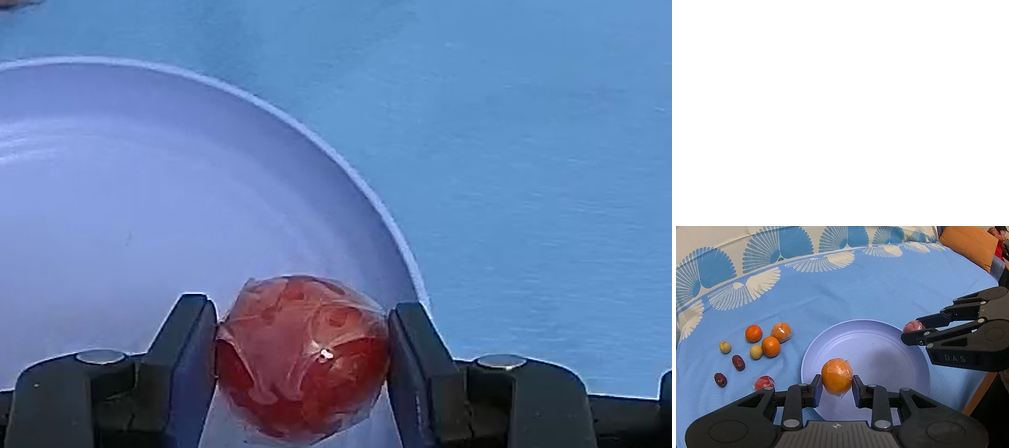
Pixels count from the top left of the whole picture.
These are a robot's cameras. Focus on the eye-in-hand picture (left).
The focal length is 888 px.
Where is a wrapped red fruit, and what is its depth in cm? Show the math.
Location: (303, 359)
Opposite edges: (289, 443), (314, 277)
Size in pixels = √((314 − 289)² + (443 − 277)²) = 168 px
True size ≈ 2.8 cm
Distance from the camera = focal length × true size ÷ size in pixels = 888 × 2.8 ÷ 168 = 14.8 cm
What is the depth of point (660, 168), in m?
0.299
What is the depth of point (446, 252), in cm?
27.1
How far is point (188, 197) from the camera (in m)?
0.272
